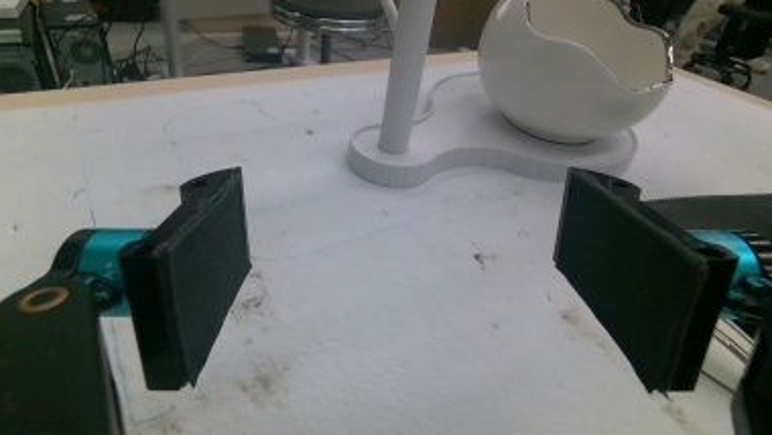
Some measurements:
> The white bowl located at [573, 64] less wide than 10 centimetres? Yes or no?
no
> distance camera the white bowl located at [573, 64]
Tell me briefly.
The distance between the lens and the white bowl located at [573, 64] is 27.1 centimetres.
